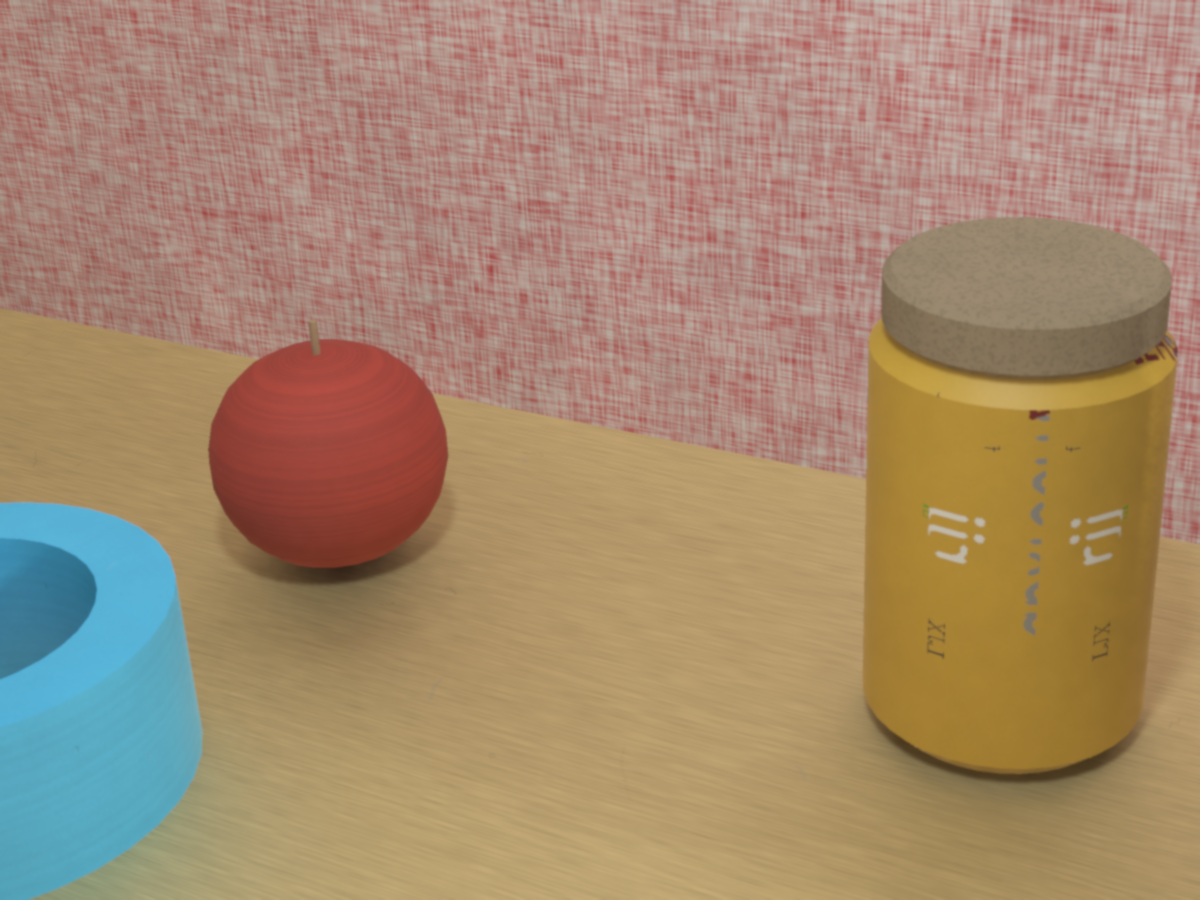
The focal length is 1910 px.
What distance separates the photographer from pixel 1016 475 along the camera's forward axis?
1.407 ft

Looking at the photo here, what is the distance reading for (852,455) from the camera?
0.805m

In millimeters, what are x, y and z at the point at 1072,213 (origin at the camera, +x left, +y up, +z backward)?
(-176, 88, -713)

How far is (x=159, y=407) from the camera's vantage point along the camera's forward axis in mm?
685

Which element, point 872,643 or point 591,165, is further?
point 591,165

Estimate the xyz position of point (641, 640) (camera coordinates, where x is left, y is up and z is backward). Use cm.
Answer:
(-1.2, -5.3, -53.5)

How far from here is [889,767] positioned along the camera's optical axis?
0.478 meters

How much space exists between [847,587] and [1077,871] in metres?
0.133

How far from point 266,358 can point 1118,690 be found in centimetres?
26.0

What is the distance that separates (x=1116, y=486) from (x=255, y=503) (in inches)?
9.60

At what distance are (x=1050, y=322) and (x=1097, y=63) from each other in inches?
11.88

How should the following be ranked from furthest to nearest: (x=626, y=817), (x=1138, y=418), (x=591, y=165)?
(x=591, y=165) → (x=626, y=817) → (x=1138, y=418)

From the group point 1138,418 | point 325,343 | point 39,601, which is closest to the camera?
point 1138,418

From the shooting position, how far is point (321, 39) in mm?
844

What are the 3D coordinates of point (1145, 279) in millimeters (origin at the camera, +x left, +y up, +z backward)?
(-123, 38, -432)

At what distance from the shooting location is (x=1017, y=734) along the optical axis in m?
0.461

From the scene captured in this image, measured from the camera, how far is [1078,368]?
420 millimetres

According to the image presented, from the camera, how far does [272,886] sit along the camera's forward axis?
44.9 cm

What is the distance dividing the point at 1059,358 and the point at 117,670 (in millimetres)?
227

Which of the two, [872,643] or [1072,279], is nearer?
[1072,279]

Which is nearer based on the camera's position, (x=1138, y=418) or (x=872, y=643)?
(x=1138, y=418)

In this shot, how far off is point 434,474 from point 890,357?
0.169 meters

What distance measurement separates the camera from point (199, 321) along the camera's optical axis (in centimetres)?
95.6
